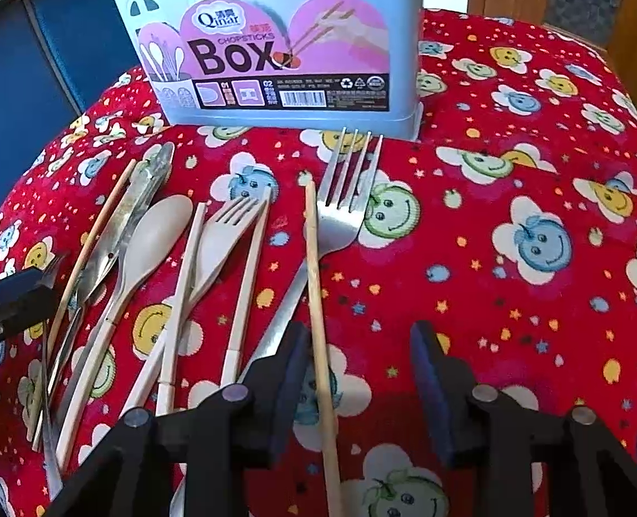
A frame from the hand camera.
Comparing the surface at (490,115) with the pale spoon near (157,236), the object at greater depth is the surface at (490,115).
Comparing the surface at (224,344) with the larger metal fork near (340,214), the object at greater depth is the larger metal fork near (340,214).
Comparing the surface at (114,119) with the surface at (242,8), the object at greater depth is the surface at (114,119).
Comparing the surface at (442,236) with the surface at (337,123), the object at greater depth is the surface at (337,123).
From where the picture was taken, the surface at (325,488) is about 4 in away.
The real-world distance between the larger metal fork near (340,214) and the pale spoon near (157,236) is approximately 4 in.
